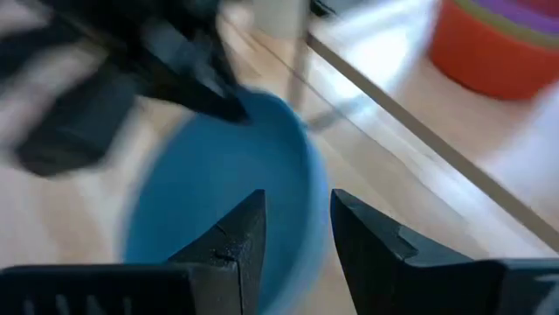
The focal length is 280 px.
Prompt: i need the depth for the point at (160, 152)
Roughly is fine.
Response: 218 mm, roughly.

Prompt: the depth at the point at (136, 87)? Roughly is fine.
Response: That's 117 mm.

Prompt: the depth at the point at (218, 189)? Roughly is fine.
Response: It's 206 mm away.

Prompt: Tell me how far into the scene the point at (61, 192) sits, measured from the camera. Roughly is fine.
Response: Approximately 299 mm.

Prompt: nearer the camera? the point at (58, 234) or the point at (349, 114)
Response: The point at (58, 234), by the look of it.

